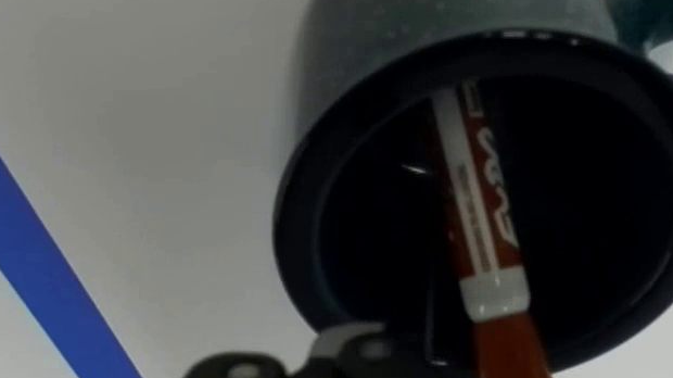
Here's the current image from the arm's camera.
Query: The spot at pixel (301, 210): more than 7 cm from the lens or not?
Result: Yes
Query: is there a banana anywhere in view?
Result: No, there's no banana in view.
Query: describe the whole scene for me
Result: A dark teal mug takes up the right side of the view, with a reddish-orange marker with a white band in front of its dark opening. The surface around it is white or light grey, with a blue strip running diagonally at the lower left. Dark gripper parts show along the bottom edge.
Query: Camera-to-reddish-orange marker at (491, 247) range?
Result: Maybe 19 cm.
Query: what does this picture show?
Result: A close-up of a reddish-orange marker at the mouth of a dark teal mug on a pale surface, with part of a gripper at the bottom.
